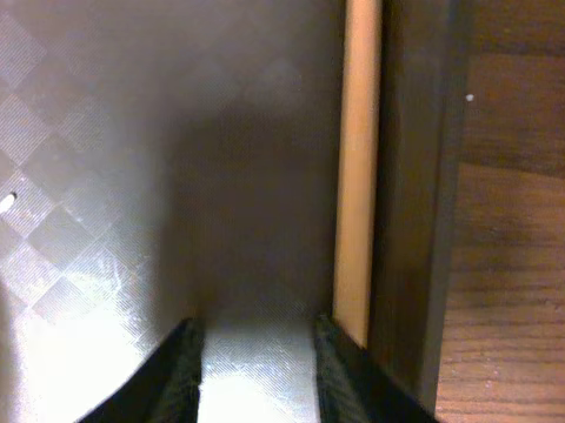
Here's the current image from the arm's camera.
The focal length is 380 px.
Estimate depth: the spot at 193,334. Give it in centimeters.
Roughly 8.8 centimeters.

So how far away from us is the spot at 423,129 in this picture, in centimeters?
It's 8.6 centimeters away.

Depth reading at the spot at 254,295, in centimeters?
About 9.8 centimeters.

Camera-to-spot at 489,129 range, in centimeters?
10.1 centimeters or so.

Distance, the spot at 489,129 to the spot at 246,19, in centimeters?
Around 6.6 centimeters, point to point.

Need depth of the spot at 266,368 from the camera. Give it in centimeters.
I'd say 10.2 centimeters.

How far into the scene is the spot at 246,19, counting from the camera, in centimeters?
Estimated at 8.8 centimeters.

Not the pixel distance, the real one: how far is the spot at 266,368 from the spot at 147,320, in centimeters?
The distance is about 3.4 centimeters.

